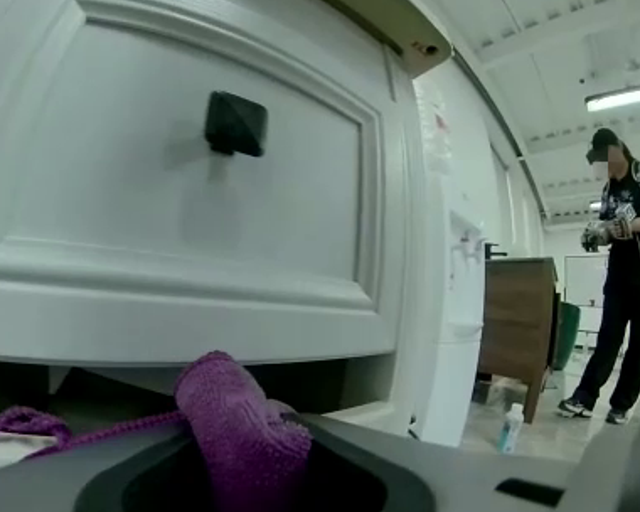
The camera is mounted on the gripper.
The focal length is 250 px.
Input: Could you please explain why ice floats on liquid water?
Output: Ice floats because water expands as it freezes, making ice less dense than liquid water.
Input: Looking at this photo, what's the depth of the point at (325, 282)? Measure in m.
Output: 0.155m.
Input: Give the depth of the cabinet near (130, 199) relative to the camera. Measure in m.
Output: 0.086m.
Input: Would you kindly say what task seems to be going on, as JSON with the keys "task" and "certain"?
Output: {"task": "possibly wiping furniture or handling a cleaning cloth", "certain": false}
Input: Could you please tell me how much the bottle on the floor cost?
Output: I'm afraid I can't tell the bottle's price from the photo.
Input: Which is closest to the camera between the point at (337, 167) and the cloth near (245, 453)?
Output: The cloth near (245, 453).
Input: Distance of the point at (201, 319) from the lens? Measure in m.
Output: 0.097m.
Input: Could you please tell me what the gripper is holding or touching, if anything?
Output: A purple cloth.
